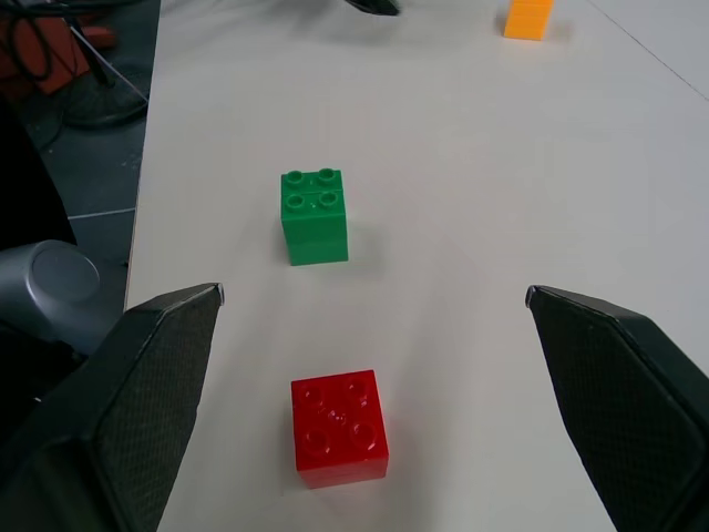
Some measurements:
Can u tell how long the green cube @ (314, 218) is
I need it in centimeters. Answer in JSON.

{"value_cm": 4.5}

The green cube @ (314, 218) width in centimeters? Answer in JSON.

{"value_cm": 2.8}

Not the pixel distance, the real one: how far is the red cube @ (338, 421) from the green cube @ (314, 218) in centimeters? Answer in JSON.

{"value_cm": 9.1}

